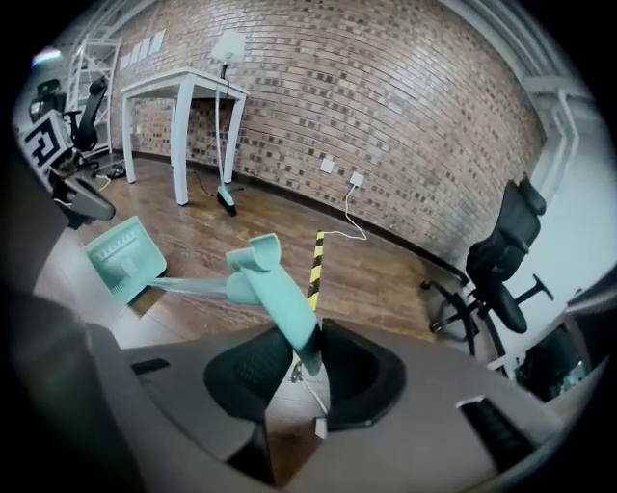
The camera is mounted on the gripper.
Operator: How far from the spot at pixel <408, 319> is the spot at pixel <307, 277> (centimeters)?
Robot: 57.9
Operator: Say which is more distant from the camera: the spot at pixel <186, 254> or the spot at pixel <440, 208>.
Robot: spot at pixel <440, 208>
Operator: Not the pixel distance, the real one: how far is the spot at pixel <331, 171> from the spot at pixel <360, 122> (centimeters)?
Robot: 39.9
Operator: Determine whether the spot at pixel <331, 171> is positioned at a distance of less than 200 centimeters from the camera. Write 1 for yes and 0 for no.
Robot: 1
Operator: Please determine whether the spot at pixel <191, 163> is closer to the camera than the spot at pixel <360, 122>. Write 1 for yes and 0 for no.
Robot: 0
Operator: distance camera the spot at pixel <307, 277>
Use centimeters.
Robot: 63.0
Operator: Using depth, how far is the spot at pixel <191, 163> from the spot at pixel <186, 254> (centimeters)?
Robot: 114.1
Operator: Tell me the distance between the camera and the spot at pixel <408, 319>. Use centimeters.
Robot: 61.7
